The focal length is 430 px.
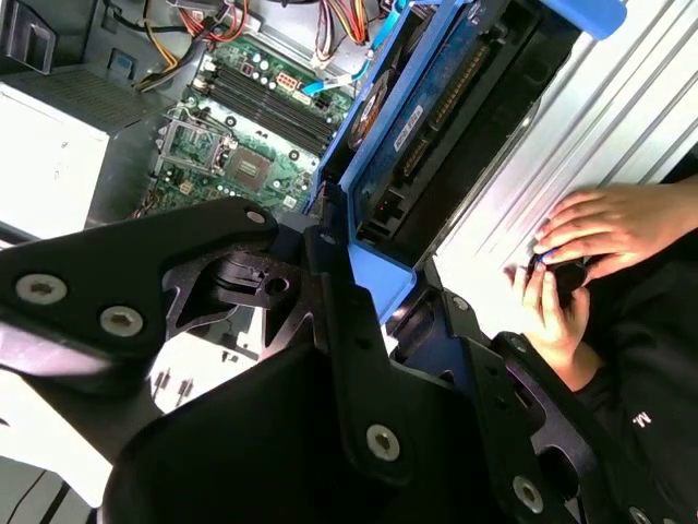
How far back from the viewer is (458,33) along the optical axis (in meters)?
0.123

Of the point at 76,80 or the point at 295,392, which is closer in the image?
the point at 295,392

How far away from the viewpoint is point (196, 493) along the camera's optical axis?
0.054 meters

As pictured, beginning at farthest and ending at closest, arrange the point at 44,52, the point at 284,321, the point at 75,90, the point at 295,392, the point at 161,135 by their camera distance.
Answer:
the point at 161,135 → the point at 75,90 → the point at 44,52 → the point at 284,321 → the point at 295,392

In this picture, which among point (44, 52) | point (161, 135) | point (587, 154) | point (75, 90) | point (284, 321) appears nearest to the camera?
point (284, 321)

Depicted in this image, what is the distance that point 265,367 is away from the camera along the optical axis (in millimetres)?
77

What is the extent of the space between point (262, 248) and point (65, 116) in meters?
0.304

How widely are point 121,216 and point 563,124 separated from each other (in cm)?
49.2

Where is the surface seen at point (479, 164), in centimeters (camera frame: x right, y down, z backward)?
(3.9, -2.8, -12.6)

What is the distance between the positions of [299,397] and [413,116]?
0.094 metres

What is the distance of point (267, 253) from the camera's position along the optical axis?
0.105 m

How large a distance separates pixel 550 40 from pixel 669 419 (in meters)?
0.608

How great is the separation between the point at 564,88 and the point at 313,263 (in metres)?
0.468

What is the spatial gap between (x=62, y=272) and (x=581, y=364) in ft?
2.193

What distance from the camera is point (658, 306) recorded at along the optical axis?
0.578 meters

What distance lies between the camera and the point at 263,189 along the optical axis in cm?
49.3

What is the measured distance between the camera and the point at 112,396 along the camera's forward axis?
2.58 inches

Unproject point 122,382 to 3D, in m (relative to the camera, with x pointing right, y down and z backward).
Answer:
(-0.034, 0.018, -0.064)

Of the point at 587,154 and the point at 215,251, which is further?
the point at 587,154

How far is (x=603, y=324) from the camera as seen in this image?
0.624 metres

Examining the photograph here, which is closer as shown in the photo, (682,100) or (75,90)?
(75,90)

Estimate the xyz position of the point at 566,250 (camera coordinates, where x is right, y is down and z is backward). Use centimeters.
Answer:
(25.4, -1.1, -49.7)

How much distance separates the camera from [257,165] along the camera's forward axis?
478mm
